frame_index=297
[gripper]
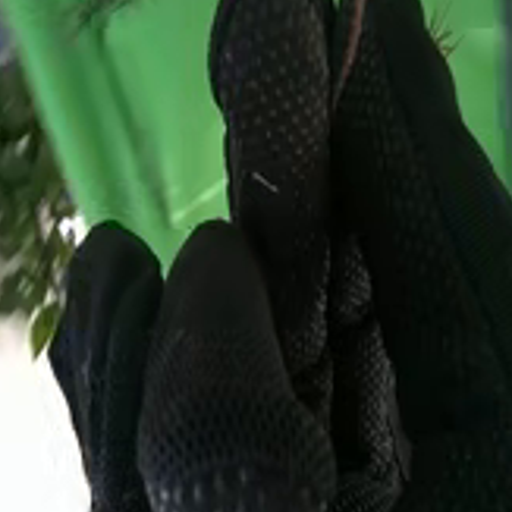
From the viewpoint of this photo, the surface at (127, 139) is 132 cm away.
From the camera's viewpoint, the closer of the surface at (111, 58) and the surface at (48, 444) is the surface at (111, 58).
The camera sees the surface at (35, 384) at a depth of 261 cm.
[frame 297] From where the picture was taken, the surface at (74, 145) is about 128 cm away.
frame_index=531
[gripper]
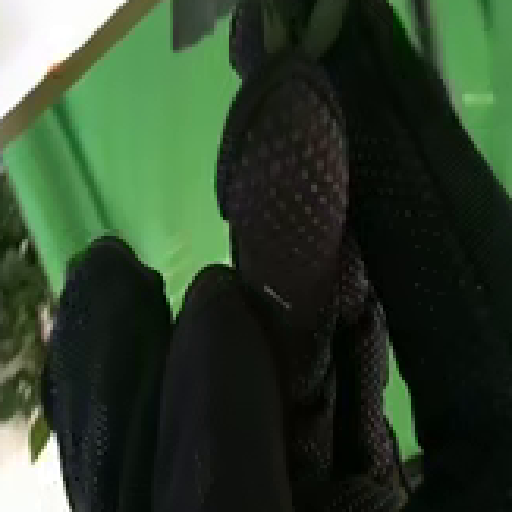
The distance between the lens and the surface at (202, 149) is 123 cm.
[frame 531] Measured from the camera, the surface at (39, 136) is 125 cm away.
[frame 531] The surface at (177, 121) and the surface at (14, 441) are 217 cm apart.
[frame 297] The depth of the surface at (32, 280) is 256 cm.
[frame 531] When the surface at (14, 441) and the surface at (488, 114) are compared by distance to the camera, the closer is the surface at (488, 114).
